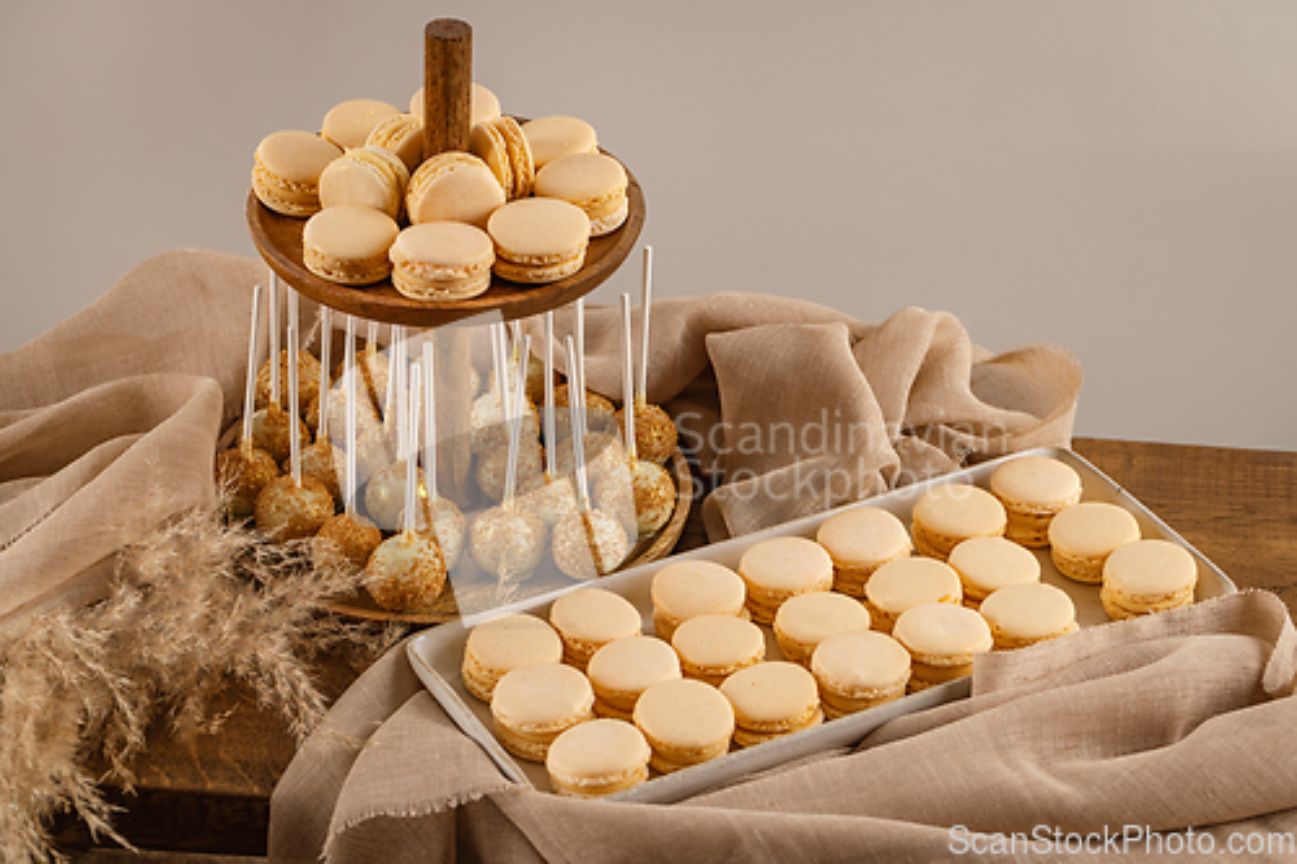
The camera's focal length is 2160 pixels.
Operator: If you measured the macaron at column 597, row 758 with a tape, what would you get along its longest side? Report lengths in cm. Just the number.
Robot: 5
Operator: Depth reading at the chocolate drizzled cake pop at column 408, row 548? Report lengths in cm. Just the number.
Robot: 105
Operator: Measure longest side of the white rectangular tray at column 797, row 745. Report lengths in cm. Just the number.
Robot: 35
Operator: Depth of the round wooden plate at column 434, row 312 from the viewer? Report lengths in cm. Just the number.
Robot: 97
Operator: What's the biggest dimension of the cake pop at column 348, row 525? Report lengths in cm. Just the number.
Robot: 12
